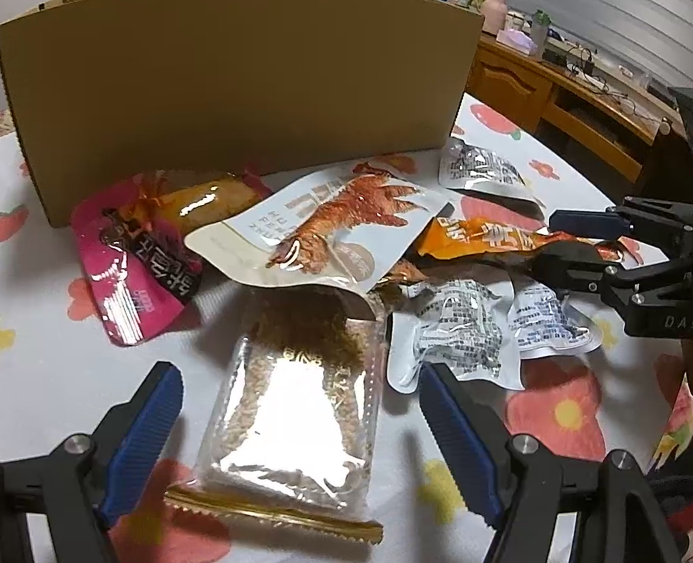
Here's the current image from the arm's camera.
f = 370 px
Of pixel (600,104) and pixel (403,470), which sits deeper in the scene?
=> pixel (600,104)
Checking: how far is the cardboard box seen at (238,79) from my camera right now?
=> 165 millimetres
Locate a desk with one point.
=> (22,400)
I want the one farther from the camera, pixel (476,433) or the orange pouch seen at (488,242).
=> the orange pouch seen at (488,242)
